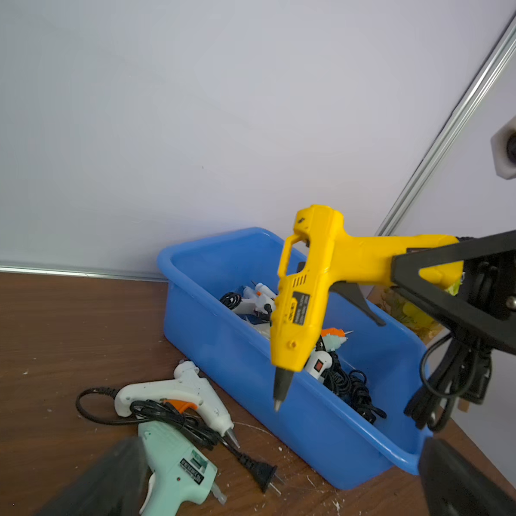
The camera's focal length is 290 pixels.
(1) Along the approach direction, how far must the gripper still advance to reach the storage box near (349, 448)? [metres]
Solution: 0.15 metres.
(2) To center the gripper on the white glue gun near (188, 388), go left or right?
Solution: Left.
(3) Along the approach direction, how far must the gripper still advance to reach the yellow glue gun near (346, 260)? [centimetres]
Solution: 11 centimetres.
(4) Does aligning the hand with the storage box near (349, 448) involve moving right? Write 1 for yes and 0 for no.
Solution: 1
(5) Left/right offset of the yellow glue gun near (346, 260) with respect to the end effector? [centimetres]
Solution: 4 centimetres right.
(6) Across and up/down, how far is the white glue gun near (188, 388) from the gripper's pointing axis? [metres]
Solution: 0.11 metres left, 0.18 metres down.
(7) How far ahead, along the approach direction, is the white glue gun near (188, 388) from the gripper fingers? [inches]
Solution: 8 inches.
